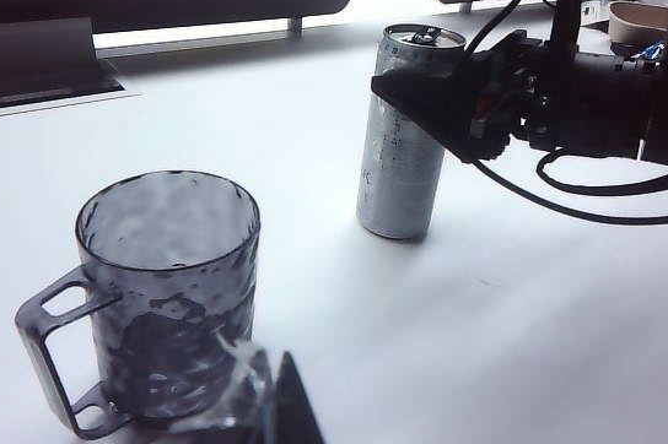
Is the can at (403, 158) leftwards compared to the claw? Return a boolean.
false
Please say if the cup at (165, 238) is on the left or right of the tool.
left
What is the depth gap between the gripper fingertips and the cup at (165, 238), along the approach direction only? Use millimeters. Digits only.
162
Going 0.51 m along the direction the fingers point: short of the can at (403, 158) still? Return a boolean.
false
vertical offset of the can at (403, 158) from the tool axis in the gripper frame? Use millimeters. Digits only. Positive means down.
105
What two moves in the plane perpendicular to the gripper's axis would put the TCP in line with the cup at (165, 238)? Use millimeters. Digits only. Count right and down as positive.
-74, 97
